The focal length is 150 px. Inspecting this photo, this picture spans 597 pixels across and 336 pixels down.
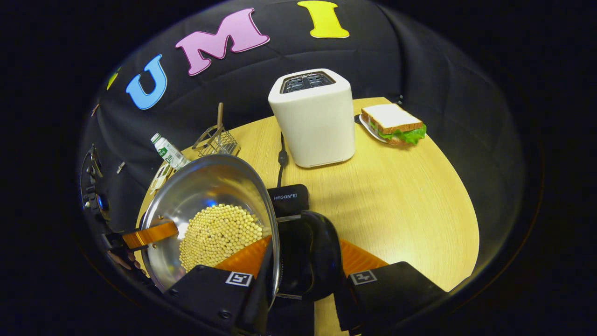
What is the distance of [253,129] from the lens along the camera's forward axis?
487 mm

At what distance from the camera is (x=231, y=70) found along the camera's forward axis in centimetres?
41.6

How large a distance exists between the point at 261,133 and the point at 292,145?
249 mm

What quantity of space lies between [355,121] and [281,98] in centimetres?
23.2

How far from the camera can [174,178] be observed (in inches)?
7.34

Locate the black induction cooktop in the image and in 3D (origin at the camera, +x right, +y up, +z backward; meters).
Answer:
(289, 198), at (-0.014, -0.041, -0.202)

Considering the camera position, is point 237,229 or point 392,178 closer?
point 237,229

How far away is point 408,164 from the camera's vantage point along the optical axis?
21.9 centimetres

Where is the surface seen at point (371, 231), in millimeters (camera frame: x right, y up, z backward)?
(101, -94, -176)

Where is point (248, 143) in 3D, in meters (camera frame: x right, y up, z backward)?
(-0.155, 0.097, -0.431)

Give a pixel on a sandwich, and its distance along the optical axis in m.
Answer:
(393, 124), 0.226 m

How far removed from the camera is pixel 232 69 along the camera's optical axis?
0.411m

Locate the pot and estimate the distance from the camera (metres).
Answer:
(205, 196), 0.214 metres

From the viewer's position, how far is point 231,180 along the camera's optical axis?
0.638 ft

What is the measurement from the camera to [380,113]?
0.863ft

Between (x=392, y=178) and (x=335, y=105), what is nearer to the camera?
(x=335, y=105)

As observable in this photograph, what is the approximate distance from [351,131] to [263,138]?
0.924ft

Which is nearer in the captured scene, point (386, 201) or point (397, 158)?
point (386, 201)

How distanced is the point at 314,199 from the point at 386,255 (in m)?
0.153

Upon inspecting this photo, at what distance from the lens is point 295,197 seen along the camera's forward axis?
0.200 meters

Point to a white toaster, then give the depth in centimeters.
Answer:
[311,116], 18.7 centimeters
